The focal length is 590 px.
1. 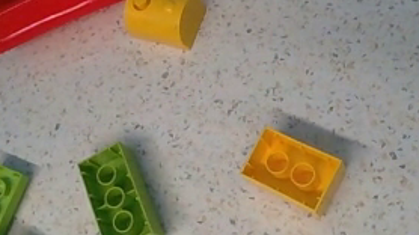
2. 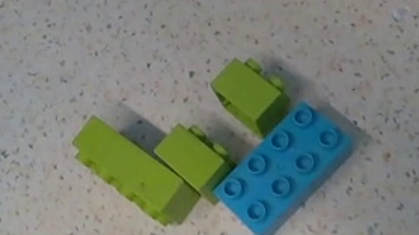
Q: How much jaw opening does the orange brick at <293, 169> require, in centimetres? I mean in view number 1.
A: Something like 3.1 cm.
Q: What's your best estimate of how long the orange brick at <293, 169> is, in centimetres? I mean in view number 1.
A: around 5.1 cm
